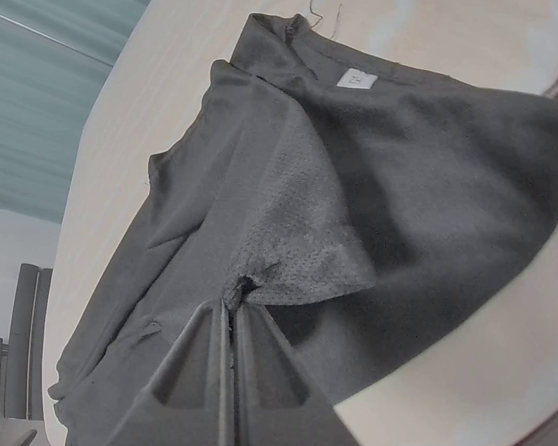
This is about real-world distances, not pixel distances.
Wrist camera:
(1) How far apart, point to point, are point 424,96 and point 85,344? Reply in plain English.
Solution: Close to 42.5 centimetres.
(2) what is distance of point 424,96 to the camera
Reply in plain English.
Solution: Depth: 9.6 centimetres.
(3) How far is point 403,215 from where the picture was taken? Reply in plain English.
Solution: About 10.5 centimetres.
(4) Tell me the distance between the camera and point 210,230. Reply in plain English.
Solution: The camera is 16.5 centimetres from point 210,230.
